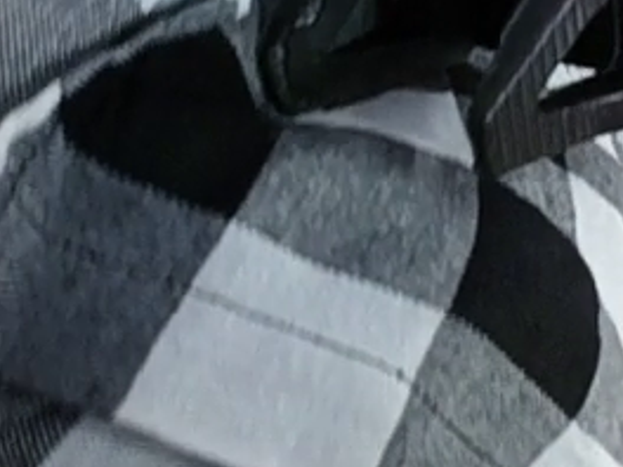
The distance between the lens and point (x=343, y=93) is 15 centimetres.
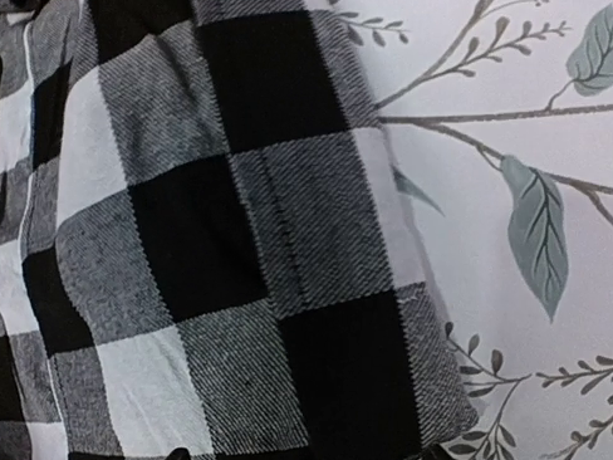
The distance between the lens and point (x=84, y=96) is 12 centimetres.
